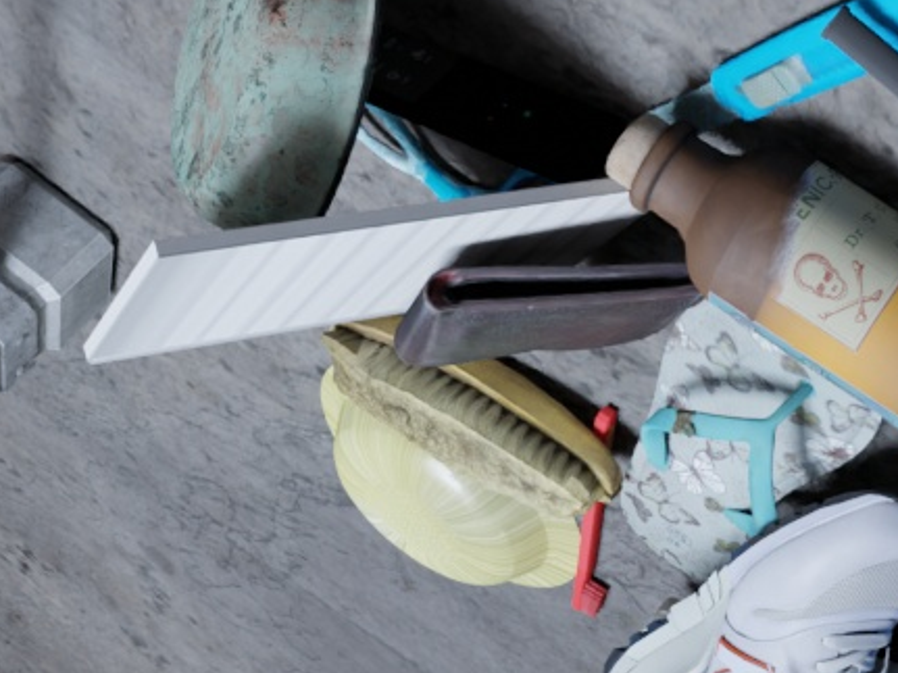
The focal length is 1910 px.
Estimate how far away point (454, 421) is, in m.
0.963
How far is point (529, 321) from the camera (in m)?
0.790
